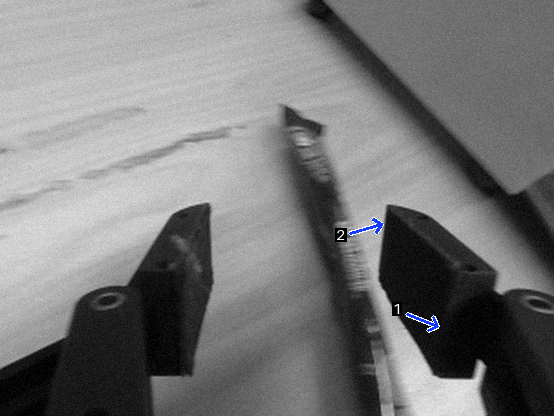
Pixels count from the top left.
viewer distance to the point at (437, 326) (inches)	3.0
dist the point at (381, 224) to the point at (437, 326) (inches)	3.0
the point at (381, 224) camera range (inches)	6.0
